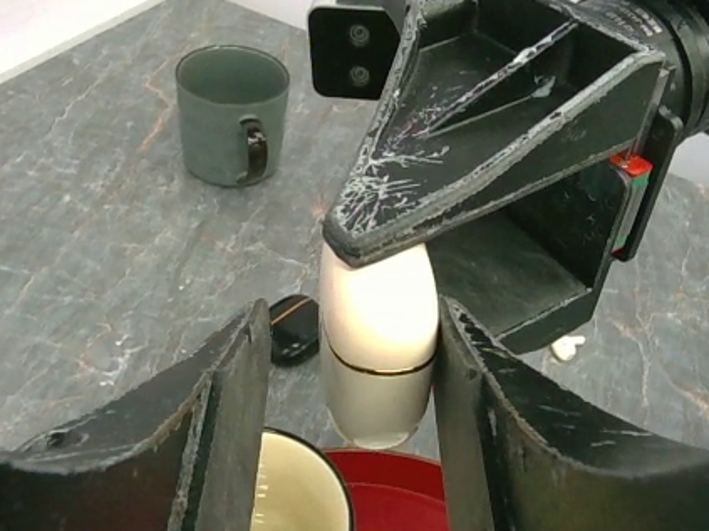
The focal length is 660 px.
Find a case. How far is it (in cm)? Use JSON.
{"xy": [381, 340], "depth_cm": 12.2}
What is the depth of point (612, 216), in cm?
17.4
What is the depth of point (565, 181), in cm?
18.4
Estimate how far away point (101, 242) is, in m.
0.490
